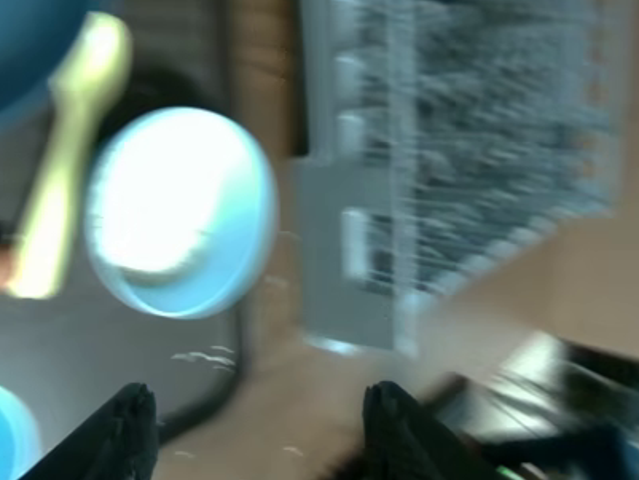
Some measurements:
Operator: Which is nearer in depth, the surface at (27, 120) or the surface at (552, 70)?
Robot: Pretty sure it's the surface at (27, 120).
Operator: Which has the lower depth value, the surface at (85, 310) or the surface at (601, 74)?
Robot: Going with the surface at (85, 310).
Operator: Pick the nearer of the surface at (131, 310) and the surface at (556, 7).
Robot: The surface at (131, 310) sits closer.
